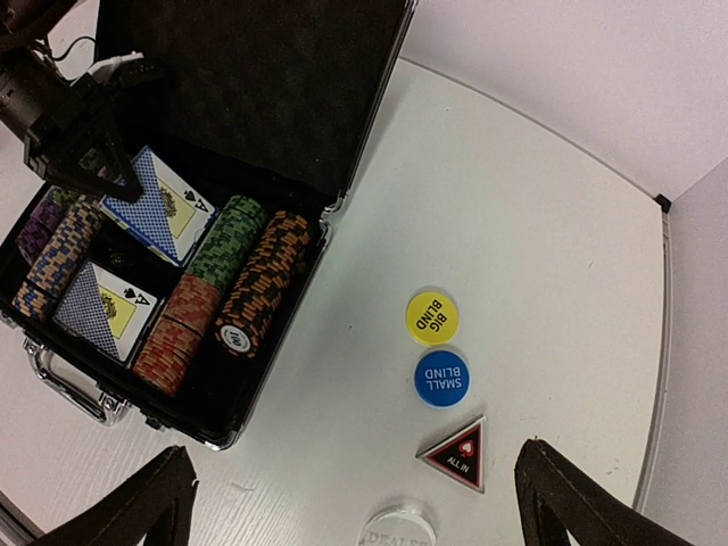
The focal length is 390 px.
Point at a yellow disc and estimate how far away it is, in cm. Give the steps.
Pixel: (430, 319)
Opposite edges: (432, 291), (432, 345)
Span in the image = 345 - 291 = 54 px
True span ≈ 5.0 cm
Depth = focal length * true span / span in the image = 390 * 5.0 / 54 = 36.1 cm
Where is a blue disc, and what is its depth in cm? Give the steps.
Pixel: (440, 374)
Opposite edges: (442, 350), (442, 406)
Span in the image = 406 - 350 = 56 px
True span ≈ 4.9 cm
Depth = focal length * true span / span in the image = 390 * 4.9 / 56 = 34.1 cm
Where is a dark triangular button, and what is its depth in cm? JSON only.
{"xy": [456, 455], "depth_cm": 29.7}
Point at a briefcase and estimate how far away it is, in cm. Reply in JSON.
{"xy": [256, 118], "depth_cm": 31.7}
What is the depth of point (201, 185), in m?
0.331
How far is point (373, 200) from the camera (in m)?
0.395
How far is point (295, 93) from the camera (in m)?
0.298
